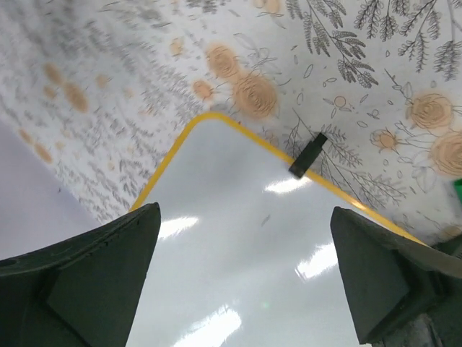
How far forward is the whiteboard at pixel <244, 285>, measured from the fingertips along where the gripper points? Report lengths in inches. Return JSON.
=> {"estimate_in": 0.7}
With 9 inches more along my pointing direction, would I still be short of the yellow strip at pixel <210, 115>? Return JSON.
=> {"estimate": false}
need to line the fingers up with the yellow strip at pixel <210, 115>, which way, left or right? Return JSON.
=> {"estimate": "left"}
